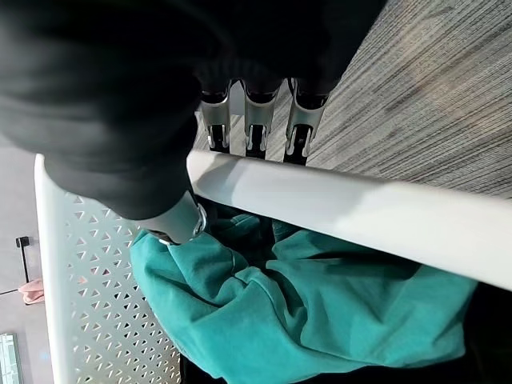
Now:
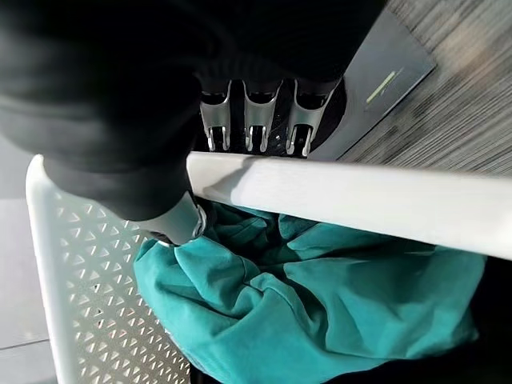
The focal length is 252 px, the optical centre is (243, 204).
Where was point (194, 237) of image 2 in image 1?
on the gripper
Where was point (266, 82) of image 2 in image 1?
on the gripper
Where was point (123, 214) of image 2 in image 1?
on the gripper
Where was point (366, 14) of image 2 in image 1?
on the gripper
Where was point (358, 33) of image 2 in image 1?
on the gripper
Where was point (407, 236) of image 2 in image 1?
moved
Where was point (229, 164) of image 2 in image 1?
moved
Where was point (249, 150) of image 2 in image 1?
on the gripper
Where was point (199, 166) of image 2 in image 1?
moved
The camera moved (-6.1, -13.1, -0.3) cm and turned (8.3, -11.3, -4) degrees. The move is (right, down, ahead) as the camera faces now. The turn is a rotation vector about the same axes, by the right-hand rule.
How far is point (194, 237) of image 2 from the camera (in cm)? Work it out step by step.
Match in image 1: it moves with the camera, so can't triangulate
Estimated depth ~ 10.9 cm
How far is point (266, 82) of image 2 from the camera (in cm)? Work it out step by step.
Match in image 1: it moves with the camera, so can't triangulate
Estimated depth ~ 9.5 cm
